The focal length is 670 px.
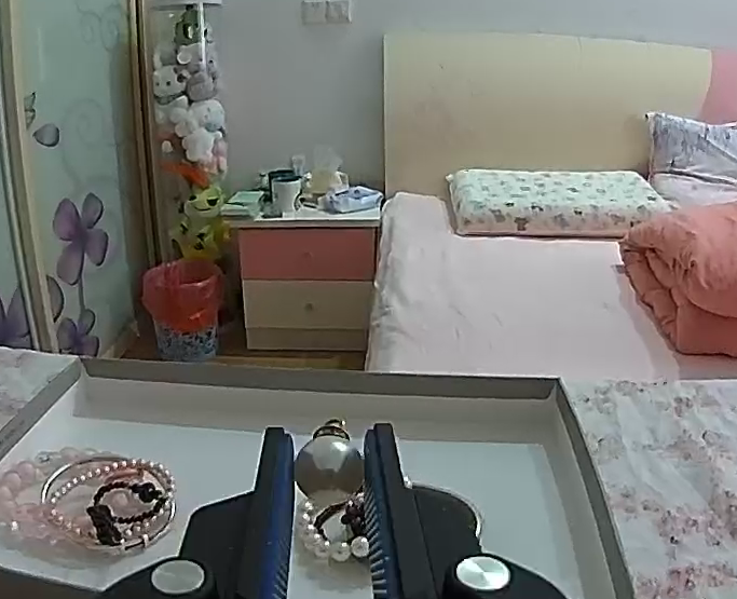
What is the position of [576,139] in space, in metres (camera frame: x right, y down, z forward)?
(0.715, -0.538, 2.152)

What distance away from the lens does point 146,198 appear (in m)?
2.35

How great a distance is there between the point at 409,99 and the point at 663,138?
871 millimetres

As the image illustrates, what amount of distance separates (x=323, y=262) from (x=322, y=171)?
1.157 ft

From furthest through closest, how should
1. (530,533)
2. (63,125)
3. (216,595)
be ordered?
(63,125) → (530,533) → (216,595)

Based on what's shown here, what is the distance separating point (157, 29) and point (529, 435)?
2104 millimetres

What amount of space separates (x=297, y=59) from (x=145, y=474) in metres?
2.07

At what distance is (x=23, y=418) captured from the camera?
0.36 m

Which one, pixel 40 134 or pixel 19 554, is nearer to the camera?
pixel 19 554

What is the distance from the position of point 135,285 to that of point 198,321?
390 mm

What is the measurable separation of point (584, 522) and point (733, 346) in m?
1.00

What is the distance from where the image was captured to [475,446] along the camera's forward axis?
0.40m

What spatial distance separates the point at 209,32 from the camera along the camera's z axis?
81.98 inches

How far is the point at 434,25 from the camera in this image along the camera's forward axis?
2.13m

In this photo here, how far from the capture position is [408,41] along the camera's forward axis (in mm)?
2105

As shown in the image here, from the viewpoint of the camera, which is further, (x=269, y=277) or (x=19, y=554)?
(x=269, y=277)

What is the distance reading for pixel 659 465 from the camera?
36.5cm

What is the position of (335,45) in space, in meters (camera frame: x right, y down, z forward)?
(-0.108, -0.870, 2.173)

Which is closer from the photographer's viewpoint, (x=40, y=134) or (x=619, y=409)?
(x=619, y=409)

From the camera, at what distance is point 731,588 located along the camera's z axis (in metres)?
0.26

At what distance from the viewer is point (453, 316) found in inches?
53.17

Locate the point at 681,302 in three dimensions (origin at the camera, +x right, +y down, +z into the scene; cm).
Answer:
(61.2, 0.9, 120.1)

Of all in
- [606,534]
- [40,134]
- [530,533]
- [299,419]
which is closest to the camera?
[606,534]
